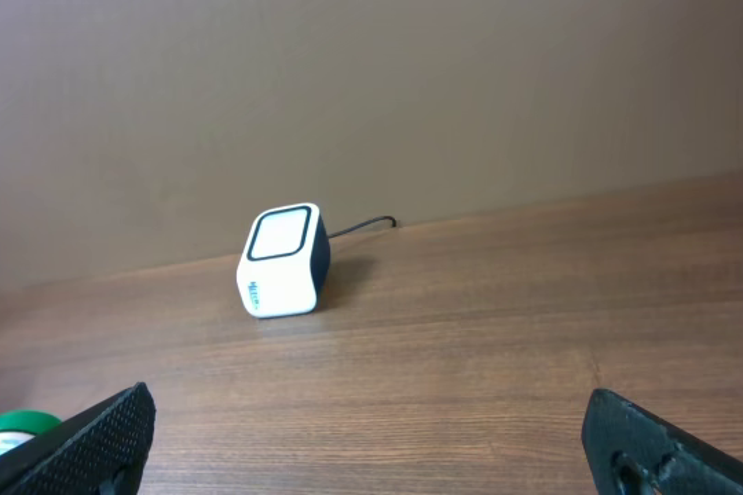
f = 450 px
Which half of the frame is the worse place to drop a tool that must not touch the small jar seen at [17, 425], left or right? Left.
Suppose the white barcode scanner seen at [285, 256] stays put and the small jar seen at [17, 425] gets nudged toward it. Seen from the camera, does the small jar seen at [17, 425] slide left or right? Right.
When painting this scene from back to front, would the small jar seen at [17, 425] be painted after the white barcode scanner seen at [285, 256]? Yes.
